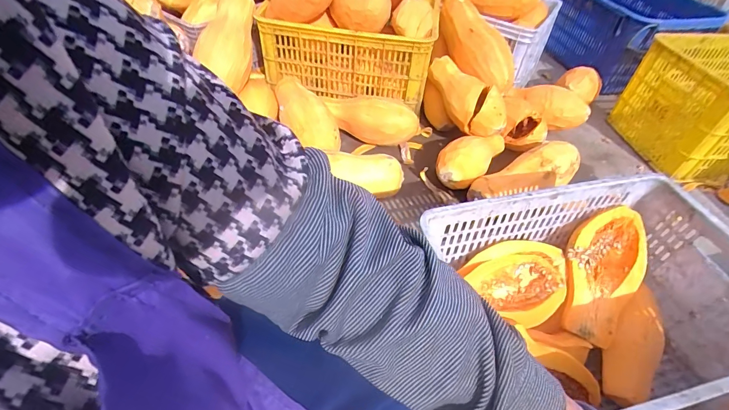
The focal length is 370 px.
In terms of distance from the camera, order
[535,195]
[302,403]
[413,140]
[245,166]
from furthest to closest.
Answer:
1. [413,140]
2. [535,195]
3. [302,403]
4. [245,166]

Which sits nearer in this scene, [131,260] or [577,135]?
[131,260]

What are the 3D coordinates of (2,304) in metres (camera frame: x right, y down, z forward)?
(-0.119, 0.033, 0.122)

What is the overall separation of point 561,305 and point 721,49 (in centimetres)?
130.1

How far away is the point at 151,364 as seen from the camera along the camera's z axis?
0.161 m

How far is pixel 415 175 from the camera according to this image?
3.542 ft

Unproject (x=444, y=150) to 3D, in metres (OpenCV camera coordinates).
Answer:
(0.216, -0.147, 1.003)

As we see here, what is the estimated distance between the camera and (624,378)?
26.71 inches

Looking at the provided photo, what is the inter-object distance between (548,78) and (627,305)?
1212 mm

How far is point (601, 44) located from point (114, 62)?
5.879 ft

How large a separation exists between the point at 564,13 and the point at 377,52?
2.716 ft

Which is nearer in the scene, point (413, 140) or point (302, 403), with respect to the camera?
point (302, 403)

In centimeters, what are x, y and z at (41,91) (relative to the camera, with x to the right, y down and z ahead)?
(-9.4, -3.3, 10.8)

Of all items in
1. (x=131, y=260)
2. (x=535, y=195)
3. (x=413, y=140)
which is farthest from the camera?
(x=413, y=140)

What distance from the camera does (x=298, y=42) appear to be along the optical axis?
42.68 inches

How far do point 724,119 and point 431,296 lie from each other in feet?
4.224

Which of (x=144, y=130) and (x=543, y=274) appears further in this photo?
(x=543, y=274)

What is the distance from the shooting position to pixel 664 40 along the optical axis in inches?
48.58

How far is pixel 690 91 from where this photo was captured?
1143 millimetres

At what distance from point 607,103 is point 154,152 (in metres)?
1.705

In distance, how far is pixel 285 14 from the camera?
1.044 meters

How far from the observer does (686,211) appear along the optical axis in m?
0.711

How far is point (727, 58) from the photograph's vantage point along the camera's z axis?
1321 millimetres
